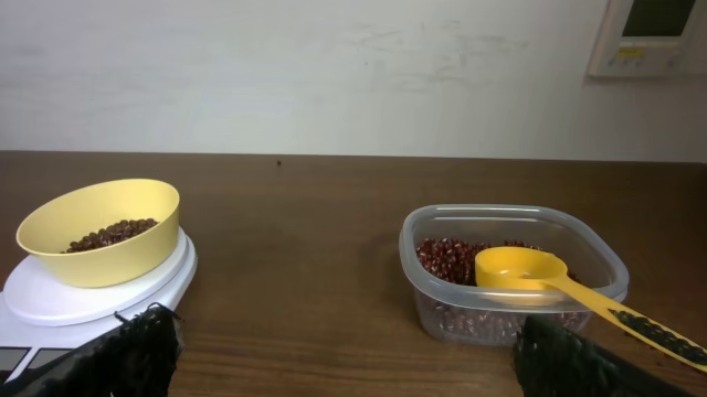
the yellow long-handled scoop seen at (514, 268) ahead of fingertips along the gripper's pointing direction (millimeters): 158
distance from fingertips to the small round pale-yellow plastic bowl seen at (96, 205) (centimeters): 35.3
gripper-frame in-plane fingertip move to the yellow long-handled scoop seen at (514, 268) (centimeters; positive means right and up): [12.6, -9.4]
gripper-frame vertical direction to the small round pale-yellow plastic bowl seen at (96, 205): down
